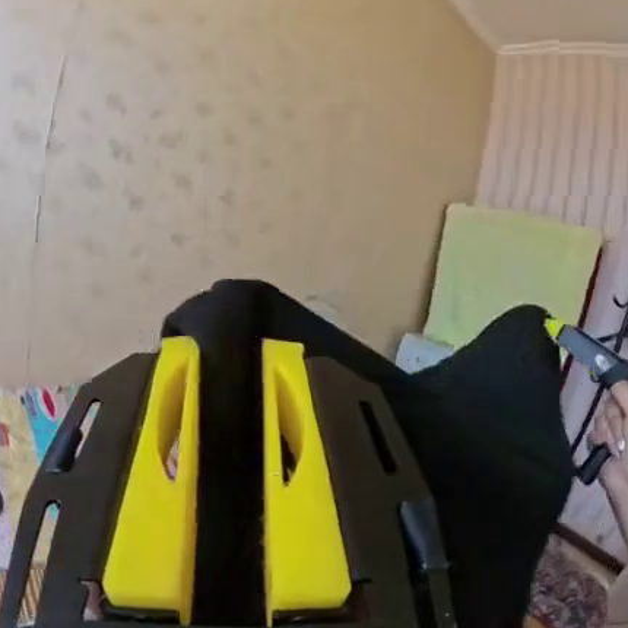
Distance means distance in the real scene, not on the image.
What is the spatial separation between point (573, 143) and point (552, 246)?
922 millimetres

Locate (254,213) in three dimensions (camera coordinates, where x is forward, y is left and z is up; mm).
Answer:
(1743, 245, 434)

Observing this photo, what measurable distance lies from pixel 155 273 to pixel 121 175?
398 millimetres

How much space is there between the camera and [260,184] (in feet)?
5.64

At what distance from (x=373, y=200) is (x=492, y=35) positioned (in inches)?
69.20

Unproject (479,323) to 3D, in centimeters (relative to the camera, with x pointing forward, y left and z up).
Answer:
(253.3, -105.1, -4.5)

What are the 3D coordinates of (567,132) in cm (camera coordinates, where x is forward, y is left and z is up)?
(252.9, -182.5, 128.5)

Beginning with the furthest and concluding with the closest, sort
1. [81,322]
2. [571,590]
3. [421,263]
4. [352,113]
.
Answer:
[421,263] → [352,113] → [81,322] → [571,590]

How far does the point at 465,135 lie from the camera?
2726 mm

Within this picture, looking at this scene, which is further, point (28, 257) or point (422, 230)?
point (422, 230)

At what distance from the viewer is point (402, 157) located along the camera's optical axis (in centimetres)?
231.0

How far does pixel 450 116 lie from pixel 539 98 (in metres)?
0.84

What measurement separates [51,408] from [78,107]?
40.80 inches

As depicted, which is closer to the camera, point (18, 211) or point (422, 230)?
point (18, 211)

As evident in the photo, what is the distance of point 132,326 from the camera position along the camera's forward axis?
1.50m

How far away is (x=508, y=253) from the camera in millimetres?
2448

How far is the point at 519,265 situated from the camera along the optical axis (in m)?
2.40

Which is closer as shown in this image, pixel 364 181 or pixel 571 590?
pixel 571 590

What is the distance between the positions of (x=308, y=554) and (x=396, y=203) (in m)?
2.48

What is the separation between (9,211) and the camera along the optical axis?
1.06 metres

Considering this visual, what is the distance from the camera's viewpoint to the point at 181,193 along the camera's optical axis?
4.862 feet

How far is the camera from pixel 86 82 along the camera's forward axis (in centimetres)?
111.0

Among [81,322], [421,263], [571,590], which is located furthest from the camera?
[421,263]
